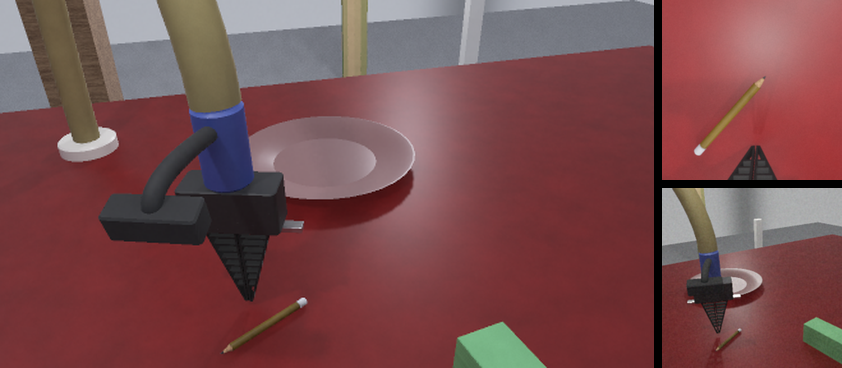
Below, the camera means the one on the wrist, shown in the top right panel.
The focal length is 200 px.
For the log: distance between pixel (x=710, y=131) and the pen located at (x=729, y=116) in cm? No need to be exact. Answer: 3
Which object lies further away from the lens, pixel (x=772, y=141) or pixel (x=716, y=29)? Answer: pixel (x=772, y=141)
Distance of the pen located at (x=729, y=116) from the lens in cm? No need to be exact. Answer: 18
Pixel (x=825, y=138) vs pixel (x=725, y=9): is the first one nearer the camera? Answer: No
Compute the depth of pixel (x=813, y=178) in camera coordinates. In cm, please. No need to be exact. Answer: 20
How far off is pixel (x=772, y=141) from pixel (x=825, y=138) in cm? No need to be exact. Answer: 5
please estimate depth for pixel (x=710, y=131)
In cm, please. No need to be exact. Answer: 19
